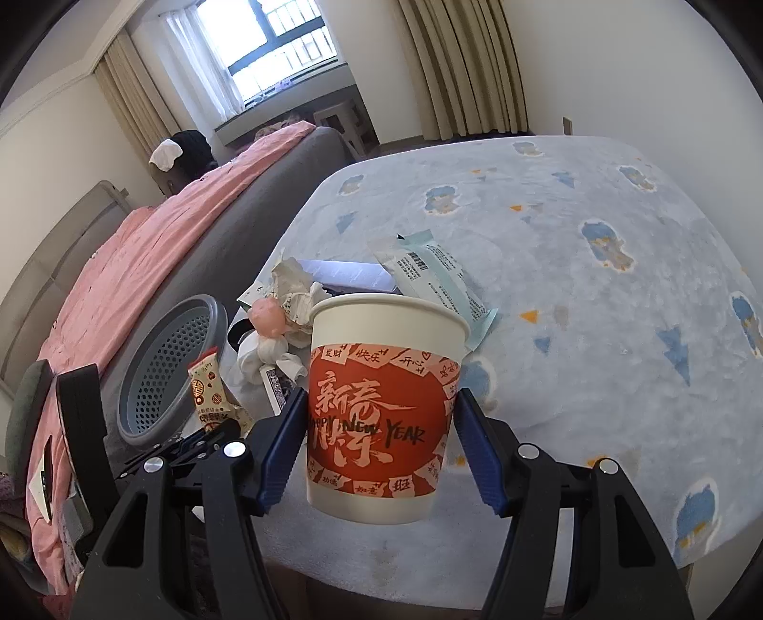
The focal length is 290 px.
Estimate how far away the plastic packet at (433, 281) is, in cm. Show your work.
Real span: about 10.8 cm
Edges: (395, 239), (484, 337)
Apparent span = sqrt((484 - 395)^2 + (337 - 239)^2) = 132 px
Distance from the camera = focal length * real span / apparent span = 290 * 10.8 / 132 = 23.7 cm
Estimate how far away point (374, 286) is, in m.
0.241
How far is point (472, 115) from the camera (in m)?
1.467
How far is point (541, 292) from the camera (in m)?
0.235
